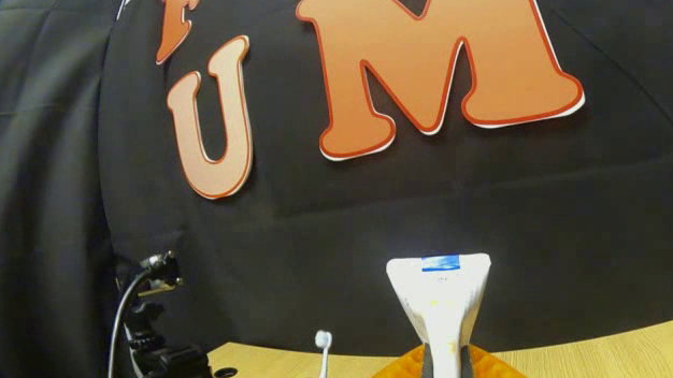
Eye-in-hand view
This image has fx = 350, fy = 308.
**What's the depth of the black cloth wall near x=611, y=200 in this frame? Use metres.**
0.302 m.

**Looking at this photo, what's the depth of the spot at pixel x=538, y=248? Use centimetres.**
35.7 cm.

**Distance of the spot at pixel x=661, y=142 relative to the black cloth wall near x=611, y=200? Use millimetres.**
105 mm.

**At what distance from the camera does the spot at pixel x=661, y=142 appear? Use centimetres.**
25.8 cm.

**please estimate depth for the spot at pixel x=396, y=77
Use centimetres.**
41.4 cm.

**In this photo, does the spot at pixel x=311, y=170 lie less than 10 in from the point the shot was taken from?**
No.

